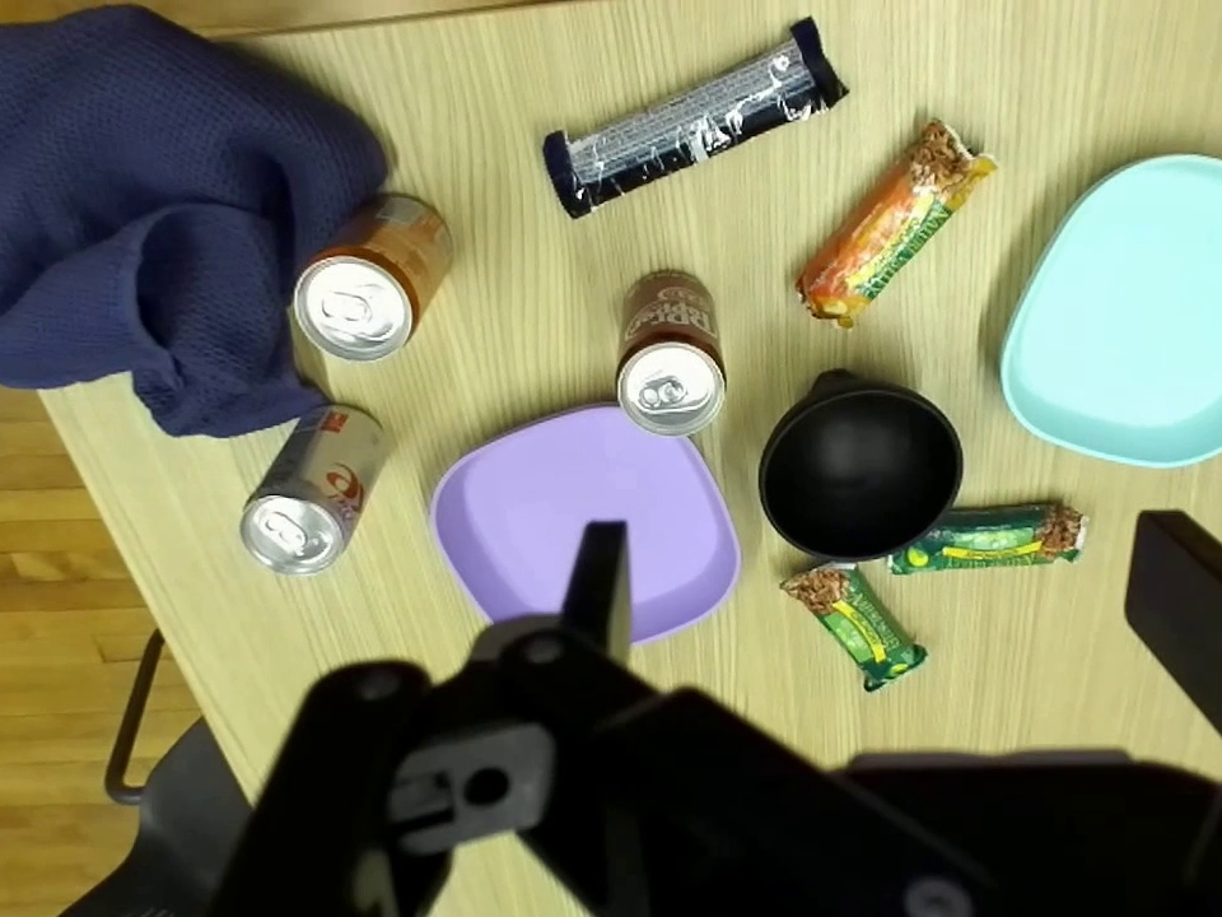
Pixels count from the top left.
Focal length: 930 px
The width across the orange-wrapped bar @ [895, 224] works out to 41 mm.
The width across the silver can @ [316, 485] works out to 54 mm.
The Dr Pepper can @ [671, 345] and the orange can @ [373, 282] are 142 mm apart.
Looking at the black bowl and the silver can @ [316, 485], the camera sits closer to the silver can.
Of the black-and-silver bar @ [698, 119] and the turquoise plate, the camera is farther from the turquoise plate.
